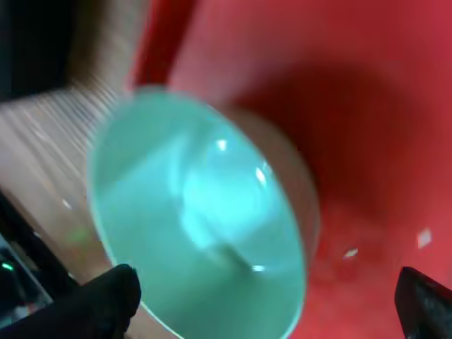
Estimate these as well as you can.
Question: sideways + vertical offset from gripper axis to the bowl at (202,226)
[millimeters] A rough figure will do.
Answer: left 37, down 36

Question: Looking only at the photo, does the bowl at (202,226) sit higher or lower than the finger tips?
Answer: higher

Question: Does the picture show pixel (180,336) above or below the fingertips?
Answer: below

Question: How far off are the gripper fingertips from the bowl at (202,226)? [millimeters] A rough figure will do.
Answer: 94

